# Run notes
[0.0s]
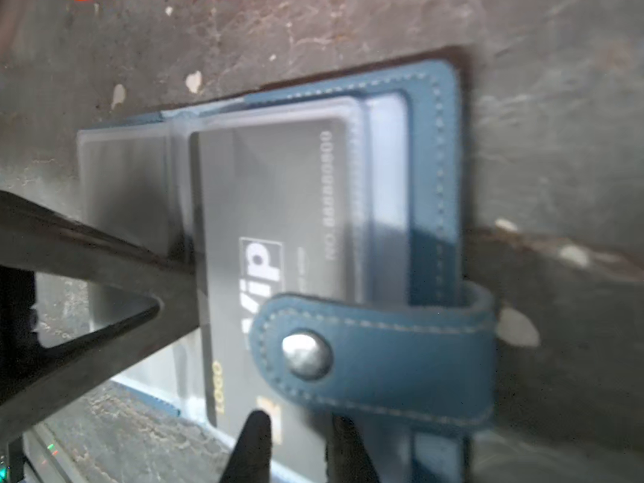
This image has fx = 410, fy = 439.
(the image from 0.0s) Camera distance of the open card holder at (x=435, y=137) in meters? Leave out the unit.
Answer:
0.080
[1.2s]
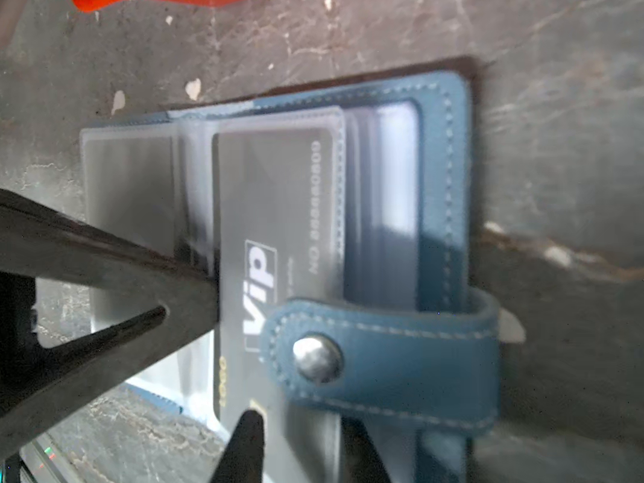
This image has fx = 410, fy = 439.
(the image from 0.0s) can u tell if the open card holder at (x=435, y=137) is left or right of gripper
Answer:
right
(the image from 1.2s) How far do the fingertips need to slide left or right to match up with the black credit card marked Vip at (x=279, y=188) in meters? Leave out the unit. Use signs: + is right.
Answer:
-0.004
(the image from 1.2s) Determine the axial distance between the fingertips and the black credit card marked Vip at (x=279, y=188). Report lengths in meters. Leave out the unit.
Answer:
0.028
